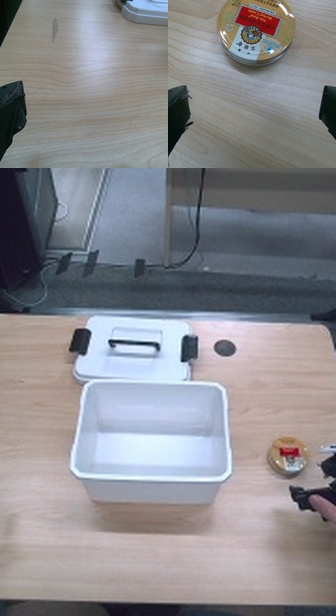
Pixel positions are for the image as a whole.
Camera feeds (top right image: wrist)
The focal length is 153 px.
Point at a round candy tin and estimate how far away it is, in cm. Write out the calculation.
Pixel: (255, 31)
Endpoints: (218, 33), (294, 33)
Span in the image = 294 - 218 = 76 px
True span ≈ 6.5 cm
Depth = focal length · true span / span in the image = 153 · 6.5 / 76 = 13.1 cm
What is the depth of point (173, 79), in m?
0.148
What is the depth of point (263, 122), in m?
0.138
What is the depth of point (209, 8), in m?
0.164
